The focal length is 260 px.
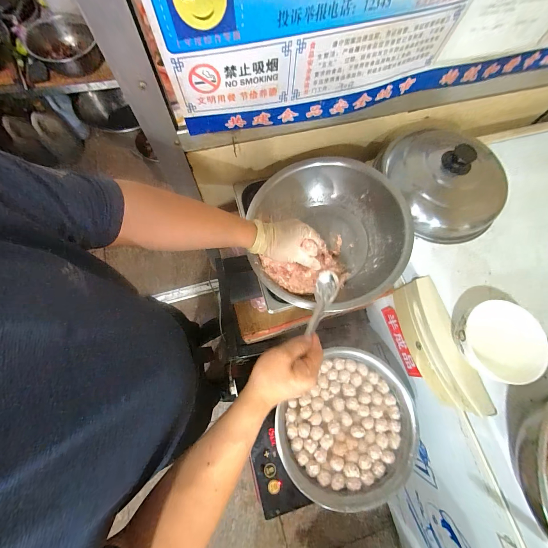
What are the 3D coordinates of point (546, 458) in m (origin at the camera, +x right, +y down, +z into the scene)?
(0.420, 0.284, 0.394)

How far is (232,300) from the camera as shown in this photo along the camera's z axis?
59.5 cm

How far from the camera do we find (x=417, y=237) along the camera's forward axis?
0.54m

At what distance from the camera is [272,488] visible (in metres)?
0.62

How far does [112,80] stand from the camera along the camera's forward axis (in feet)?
4.42

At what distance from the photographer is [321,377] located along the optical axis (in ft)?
2.11

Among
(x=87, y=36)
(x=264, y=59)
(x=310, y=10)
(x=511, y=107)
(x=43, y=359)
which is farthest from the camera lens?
(x=87, y=36)

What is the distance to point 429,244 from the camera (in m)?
0.54

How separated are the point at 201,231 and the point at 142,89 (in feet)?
0.69

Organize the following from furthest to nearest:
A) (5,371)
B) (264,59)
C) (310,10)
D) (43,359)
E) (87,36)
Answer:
(87,36) → (264,59) → (310,10) → (43,359) → (5,371)

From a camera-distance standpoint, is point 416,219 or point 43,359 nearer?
point 43,359

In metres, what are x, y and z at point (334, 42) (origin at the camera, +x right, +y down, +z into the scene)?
(0.084, -0.323, 0.356)

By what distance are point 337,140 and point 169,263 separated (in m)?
1.17

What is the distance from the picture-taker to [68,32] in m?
1.27

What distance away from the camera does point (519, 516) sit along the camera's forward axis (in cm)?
43.0

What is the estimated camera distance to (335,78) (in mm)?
406

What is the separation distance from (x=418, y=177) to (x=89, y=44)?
1706 mm

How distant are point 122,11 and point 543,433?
2.681 feet

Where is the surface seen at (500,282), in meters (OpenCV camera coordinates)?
(0.458, 0.016, 0.515)

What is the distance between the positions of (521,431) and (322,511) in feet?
3.61

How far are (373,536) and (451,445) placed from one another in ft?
2.69

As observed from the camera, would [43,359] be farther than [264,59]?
No

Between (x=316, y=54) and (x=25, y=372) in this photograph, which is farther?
(x=316, y=54)
